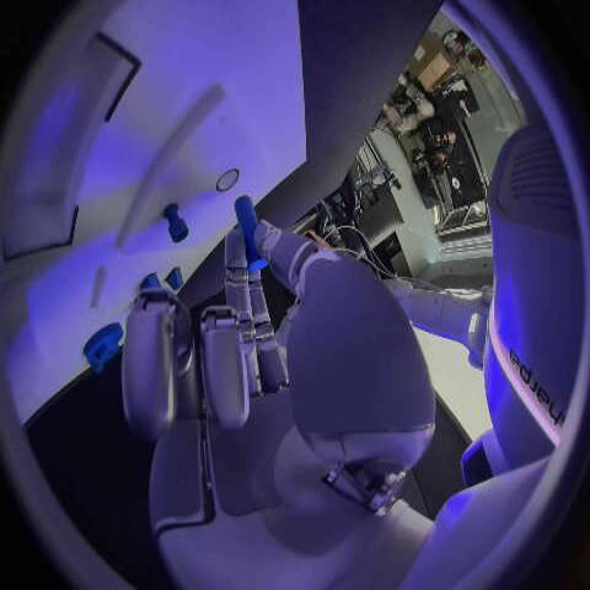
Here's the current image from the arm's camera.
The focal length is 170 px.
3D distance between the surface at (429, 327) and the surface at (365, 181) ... 122.9 cm
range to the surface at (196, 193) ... 10.5 cm
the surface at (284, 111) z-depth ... 9.7 cm
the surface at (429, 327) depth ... 33.8 cm
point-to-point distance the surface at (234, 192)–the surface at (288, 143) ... 6.7 cm
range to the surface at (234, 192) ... 14.6 cm
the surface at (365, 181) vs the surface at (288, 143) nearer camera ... the surface at (288, 143)
